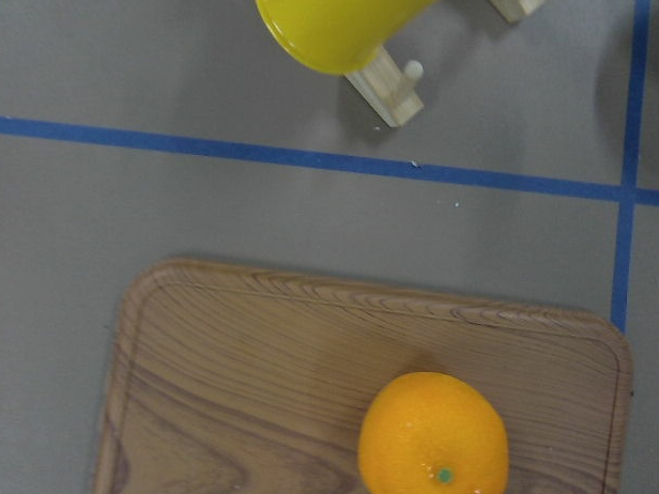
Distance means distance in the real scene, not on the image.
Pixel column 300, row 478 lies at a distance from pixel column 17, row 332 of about 0.184 m.
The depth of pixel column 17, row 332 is 0.288 m.
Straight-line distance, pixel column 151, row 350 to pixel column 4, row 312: 0.092 m.
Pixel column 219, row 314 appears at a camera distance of 0.280 m.
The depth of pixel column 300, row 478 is 0.279 m.
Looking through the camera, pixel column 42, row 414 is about 0.288 m away.
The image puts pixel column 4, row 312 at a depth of 0.288 m.
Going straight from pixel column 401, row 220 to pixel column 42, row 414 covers 0.240 m.
